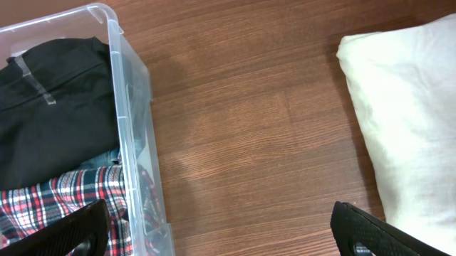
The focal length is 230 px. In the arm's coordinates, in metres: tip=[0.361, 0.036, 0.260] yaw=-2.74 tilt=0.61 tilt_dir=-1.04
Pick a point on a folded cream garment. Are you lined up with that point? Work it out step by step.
Folded cream garment: pixel (413, 121)
Where the gripper would land, going straight down: (242, 180)
Offset right in the image ≈ 0.237 m
Offset up in the image ≈ 0.084 m
Image right, in the arm's axes = (cos(yaw), sin(yaw)) = (cos(-2.74), sin(-2.74)) = (-0.920, -0.391)
Image up, in the arm's axes = (-sin(yaw), cos(yaw)) = (0.391, -0.920)
Move = offset right · image right + offset up · image up = 0.237 · (-0.920, -0.391) + 0.084 · (0.391, -0.920) = (-0.185, -0.170) m
Target = tip + move = (0.361, 0.036) + (-0.185, -0.170) = (0.176, -0.134) m
Distance to move = √((-0.185)² + (-0.170)²) = 0.251 m
Lined up (within 0.02 m)? 0.251 ≥ 0.02, so no
